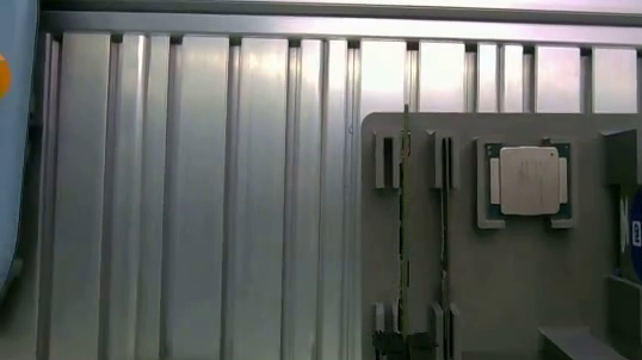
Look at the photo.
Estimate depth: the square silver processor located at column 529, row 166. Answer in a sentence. From the lens, the square silver processor located at column 529, row 166 is about 11.6 inches away.
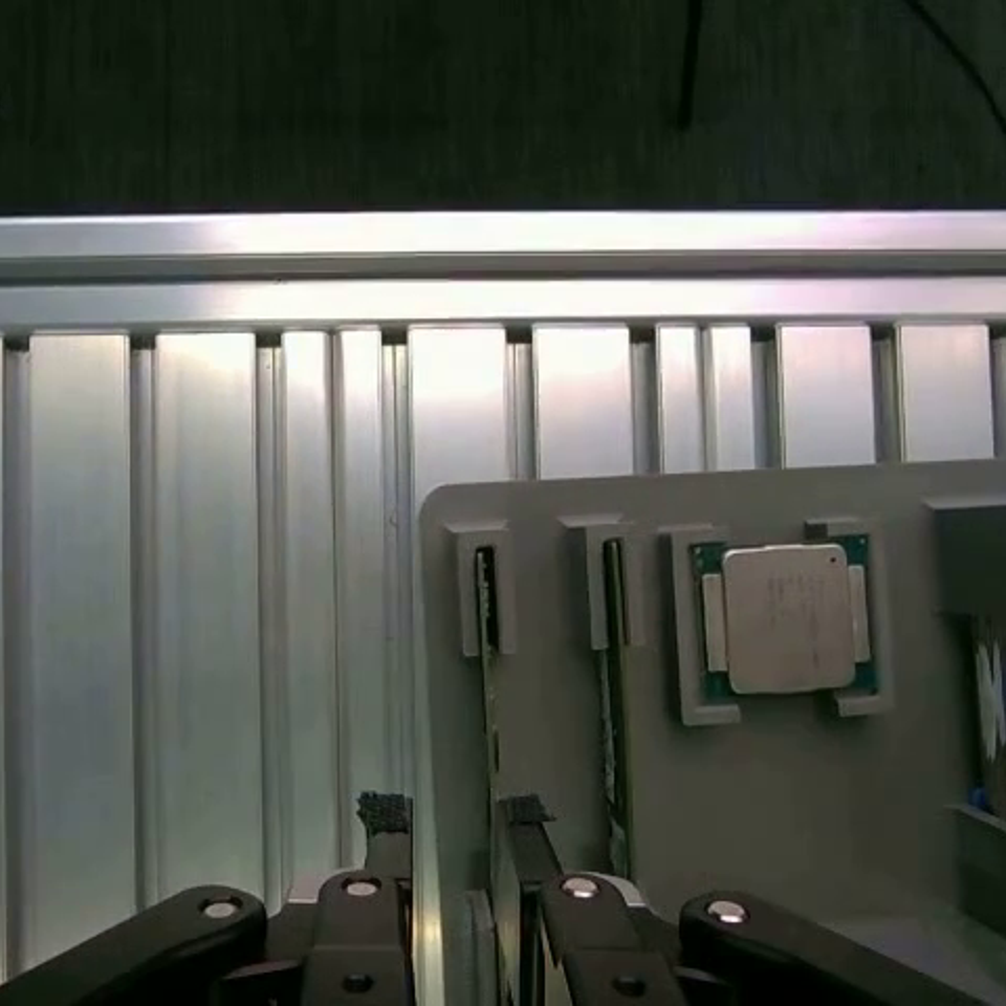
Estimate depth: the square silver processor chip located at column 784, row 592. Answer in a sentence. From the lens, the square silver processor chip located at column 784, row 592 is about 9.5 inches away.
